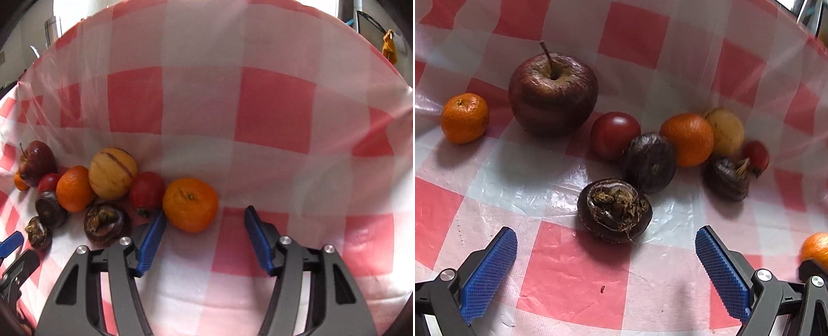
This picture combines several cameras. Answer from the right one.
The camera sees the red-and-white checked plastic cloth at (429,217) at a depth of 3.9 in.
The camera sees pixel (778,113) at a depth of 7.9 in.
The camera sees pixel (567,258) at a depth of 4.5 in.
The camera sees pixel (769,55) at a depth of 6.7 in.
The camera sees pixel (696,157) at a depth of 6.3 in.
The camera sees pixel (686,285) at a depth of 4.7 in.
